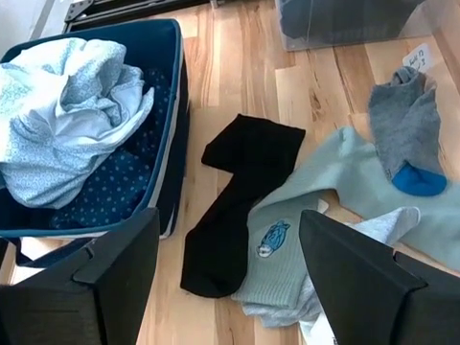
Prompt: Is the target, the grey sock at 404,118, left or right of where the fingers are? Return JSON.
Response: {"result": "right"}

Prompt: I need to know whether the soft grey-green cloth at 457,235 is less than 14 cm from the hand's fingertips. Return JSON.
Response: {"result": false}

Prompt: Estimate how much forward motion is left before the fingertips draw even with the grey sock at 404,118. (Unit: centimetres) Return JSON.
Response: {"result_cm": 28}

